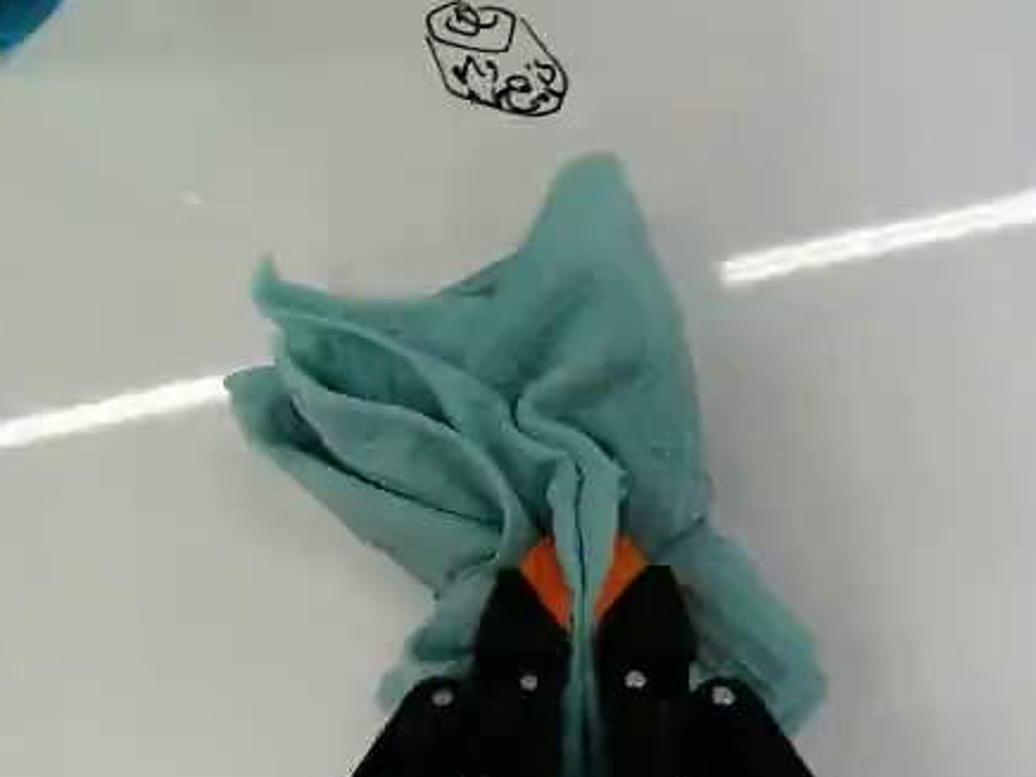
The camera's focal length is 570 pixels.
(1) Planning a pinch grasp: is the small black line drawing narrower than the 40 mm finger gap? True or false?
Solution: false
